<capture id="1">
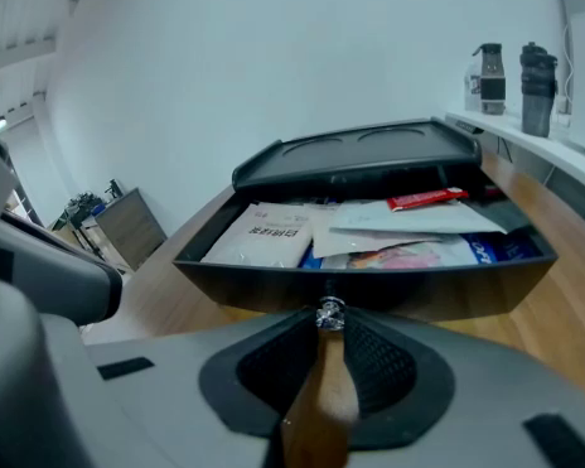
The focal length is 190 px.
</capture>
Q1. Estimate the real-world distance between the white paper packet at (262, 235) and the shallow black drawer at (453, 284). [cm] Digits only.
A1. 14.3

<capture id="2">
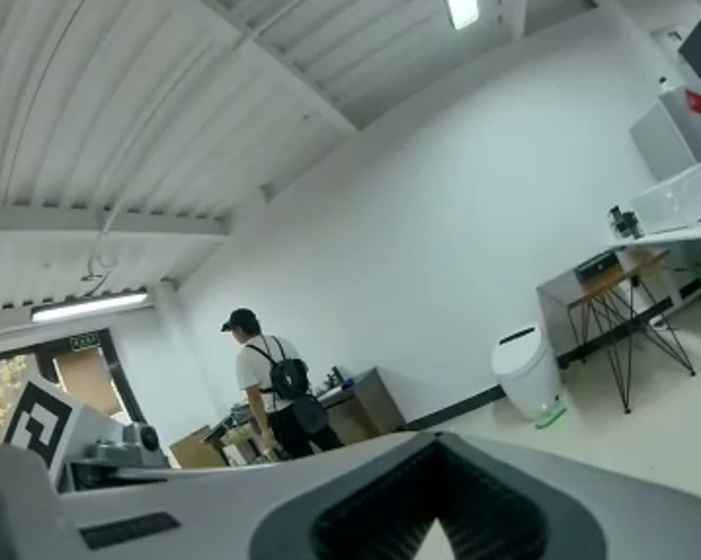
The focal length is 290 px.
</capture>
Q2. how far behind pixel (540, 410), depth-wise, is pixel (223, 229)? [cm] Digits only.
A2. 190.2

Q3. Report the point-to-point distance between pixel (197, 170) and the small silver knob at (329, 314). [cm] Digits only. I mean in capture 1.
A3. 130.1

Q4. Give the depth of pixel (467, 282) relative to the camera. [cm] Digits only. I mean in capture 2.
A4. 225.4

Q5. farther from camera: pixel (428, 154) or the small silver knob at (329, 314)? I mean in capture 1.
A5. pixel (428, 154)

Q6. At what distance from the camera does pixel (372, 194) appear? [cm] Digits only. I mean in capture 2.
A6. 260.1

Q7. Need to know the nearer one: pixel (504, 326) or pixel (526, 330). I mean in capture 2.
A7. pixel (526, 330)

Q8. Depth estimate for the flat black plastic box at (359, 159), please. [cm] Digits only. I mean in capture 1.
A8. 15.8

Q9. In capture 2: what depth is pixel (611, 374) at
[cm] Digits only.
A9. 139.9

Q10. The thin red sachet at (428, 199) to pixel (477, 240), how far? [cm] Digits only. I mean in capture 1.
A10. 5.1

